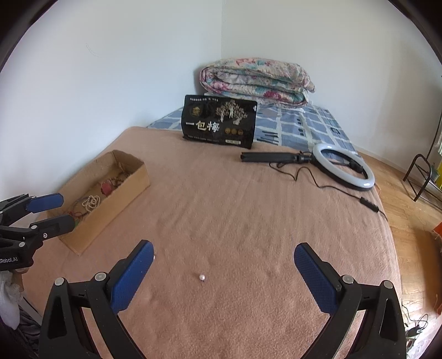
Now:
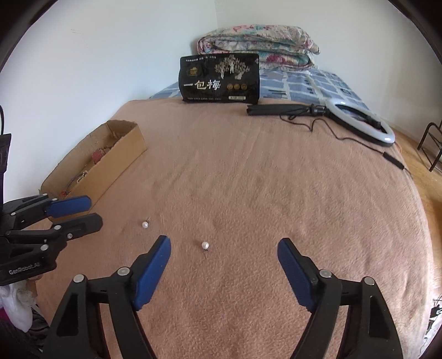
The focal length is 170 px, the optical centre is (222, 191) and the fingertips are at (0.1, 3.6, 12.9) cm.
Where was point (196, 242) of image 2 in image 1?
[195, 274]
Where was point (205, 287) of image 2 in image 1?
[201, 308]
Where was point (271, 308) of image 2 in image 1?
[250, 324]
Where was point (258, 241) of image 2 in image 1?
[242, 276]
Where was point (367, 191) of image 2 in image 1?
[337, 236]
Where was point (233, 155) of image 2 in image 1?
[226, 201]
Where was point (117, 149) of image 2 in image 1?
[126, 186]
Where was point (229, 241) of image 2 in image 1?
[220, 275]
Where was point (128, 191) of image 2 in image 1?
[135, 224]
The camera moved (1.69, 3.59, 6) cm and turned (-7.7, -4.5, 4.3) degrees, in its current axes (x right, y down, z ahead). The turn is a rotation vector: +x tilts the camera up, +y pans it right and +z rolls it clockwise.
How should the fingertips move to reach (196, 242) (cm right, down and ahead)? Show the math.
Same point in image 1: (195, 274)
Lens distortion: too large to triangulate
Depth by eye ≈ 19.6 cm
Right of the camera ≈ -3.1 cm
Down from the camera ≈ 6.1 cm
From the fingertips = (right, down, depth) - fingertips = (-3.1, 6.1, 19.6) - (0.1, 3.6, 12.9) = (-3.2, 2.5, 6.7) cm
Is that point where the fingertips would close? no
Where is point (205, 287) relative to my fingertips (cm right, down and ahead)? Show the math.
Same point in image 1: (201, 308)
Lens distortion: large, but it mostly cancels out here
Corrected for the turn = (201, 308) rotated by (7.7, 4.5, -4.3) degrees = (223, 277)
Shift in x = 223 - 205 = 18 px
Pixels from centre = 223 - 222 = 1 px
Depth = (focal length · move right - pixels from centre · move ahead) / shift = (170 · 1.69 - 1 · 6) / 18 = (287.3 - 6) / 18 = 281.3 / 18 = 15.6 cm
Right of the camera ≈ -1.7 cm
Down from the camera ≈ 9.9 cm
From the fingertips = (right, down, depth) - fingertips = (-1.7, 9.9, 15.6) - (0.1, 3.6, 12.9) = (-1.8, 6.3, 2.7) cm
Is that point where the fingertips would close? no
